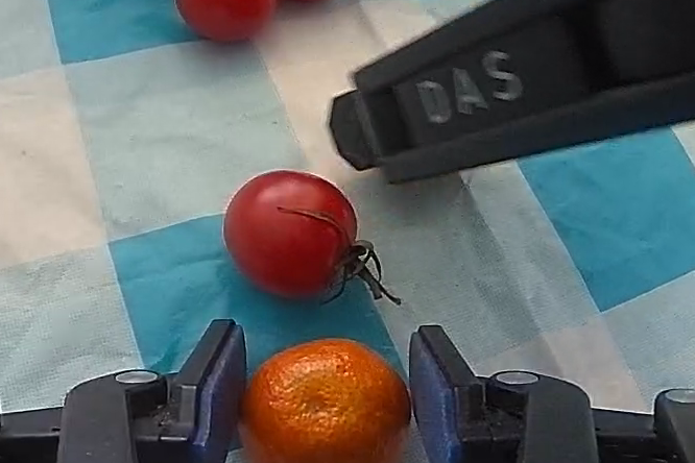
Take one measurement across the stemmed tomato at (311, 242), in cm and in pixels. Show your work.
Real size ≈ 2.7 cm
Endpoints: (308, 297), (315, 175)
Size in pixels = √((315 - 308)² + (297 - 175)²) = 122 px
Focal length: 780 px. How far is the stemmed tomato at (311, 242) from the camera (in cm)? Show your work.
Distance from the camera = focal length · real size / size in pixels = 780 · 2.7 / 122 = 17.3 cm
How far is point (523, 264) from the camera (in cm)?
19.4
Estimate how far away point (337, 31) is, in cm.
22.9
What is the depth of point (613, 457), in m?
0.095
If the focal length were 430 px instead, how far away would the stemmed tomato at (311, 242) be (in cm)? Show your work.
Distance from the camera = focal length · real size / size in pixels = 430 · 2.7 / 122 = 9.5 cm
